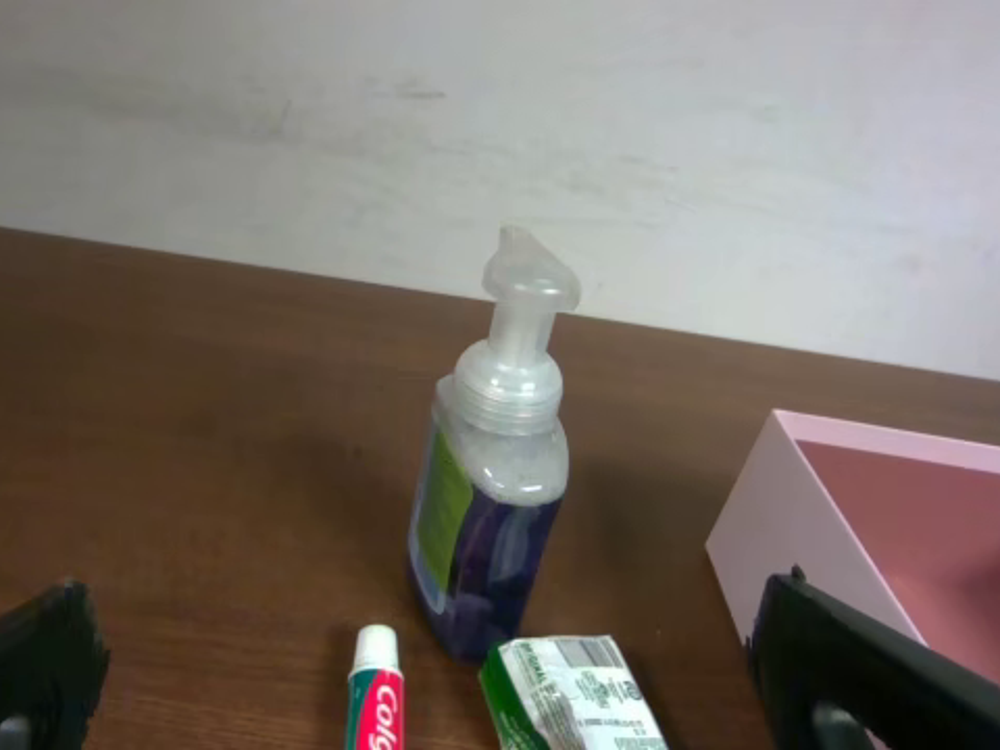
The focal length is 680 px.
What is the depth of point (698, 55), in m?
0.522
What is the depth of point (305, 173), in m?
0.583
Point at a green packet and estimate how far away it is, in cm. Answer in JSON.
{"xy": [576, 698], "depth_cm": 24.0}
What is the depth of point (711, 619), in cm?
33.0
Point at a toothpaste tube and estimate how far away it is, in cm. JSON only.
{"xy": [376, 707], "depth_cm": 24.1}
